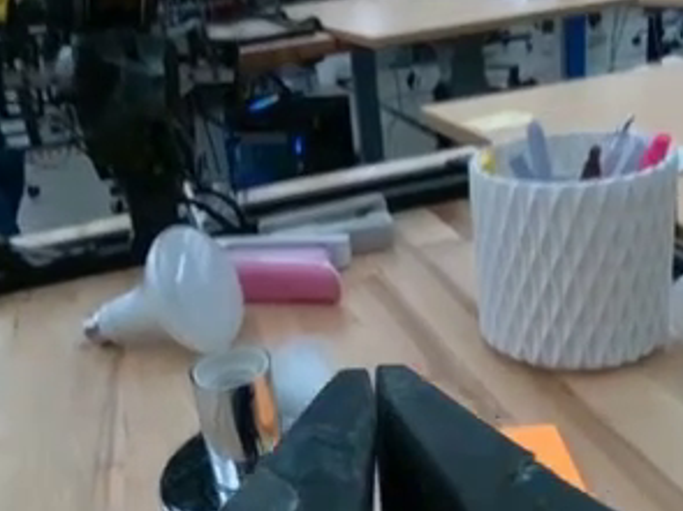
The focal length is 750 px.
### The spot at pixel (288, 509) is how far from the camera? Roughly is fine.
The spot at pixel (288, 509) sits about 6cm away.

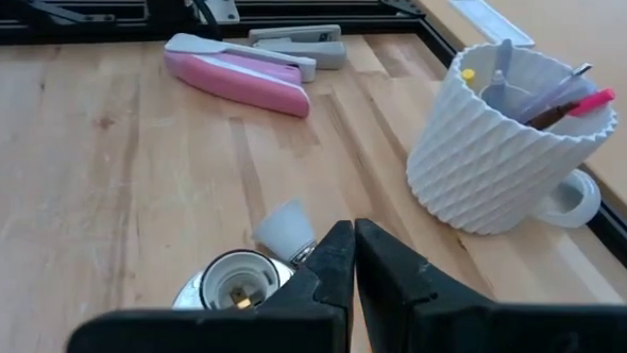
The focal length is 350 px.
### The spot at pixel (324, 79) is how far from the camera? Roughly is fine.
The spot at pixel (324, 79) sits about 43cm away.

